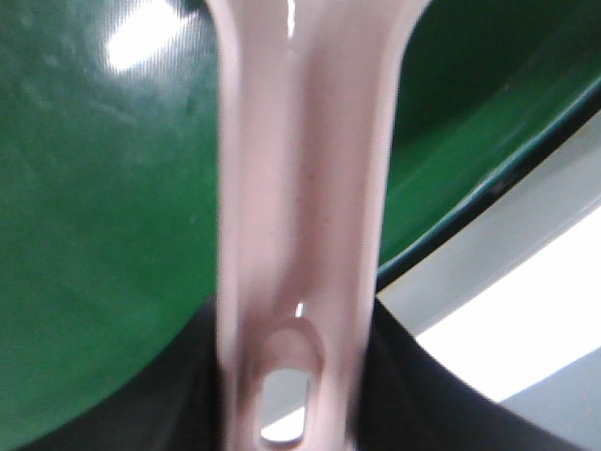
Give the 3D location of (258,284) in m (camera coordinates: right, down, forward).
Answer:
(-0.009, 0.012, 0.102)

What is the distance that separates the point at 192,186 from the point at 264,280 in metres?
0.103

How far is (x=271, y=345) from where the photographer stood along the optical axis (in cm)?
9.0

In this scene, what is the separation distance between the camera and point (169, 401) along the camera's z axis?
70 millimetres

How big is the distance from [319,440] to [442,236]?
0.124m

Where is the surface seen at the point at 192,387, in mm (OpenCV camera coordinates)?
(-17, 25, 74)

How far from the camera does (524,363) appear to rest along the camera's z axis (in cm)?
19.3

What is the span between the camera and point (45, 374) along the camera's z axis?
0.276m

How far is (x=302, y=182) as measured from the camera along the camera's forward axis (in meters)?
0.102

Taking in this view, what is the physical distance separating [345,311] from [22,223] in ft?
0.554

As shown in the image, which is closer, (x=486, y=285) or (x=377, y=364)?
(x=377, y=364)

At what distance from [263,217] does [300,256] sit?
0.012 meters

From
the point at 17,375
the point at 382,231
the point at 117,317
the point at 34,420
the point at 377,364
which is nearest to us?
the point at 377,364

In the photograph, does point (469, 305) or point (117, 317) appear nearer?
point (469, 305)

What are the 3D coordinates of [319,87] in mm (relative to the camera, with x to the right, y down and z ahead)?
(4, -28, 98)

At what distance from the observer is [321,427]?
0.096 meters

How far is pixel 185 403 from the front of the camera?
0.072 m

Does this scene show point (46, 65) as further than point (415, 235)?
No

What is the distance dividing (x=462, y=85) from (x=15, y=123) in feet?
0.534

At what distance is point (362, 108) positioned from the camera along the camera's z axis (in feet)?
0.322

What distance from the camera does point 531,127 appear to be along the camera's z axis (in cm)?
17.6

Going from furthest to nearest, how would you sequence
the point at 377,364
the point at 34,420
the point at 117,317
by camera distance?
the point at 34,420 → the point at 117,317 → the point at 377,364

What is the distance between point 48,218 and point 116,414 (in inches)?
6.40
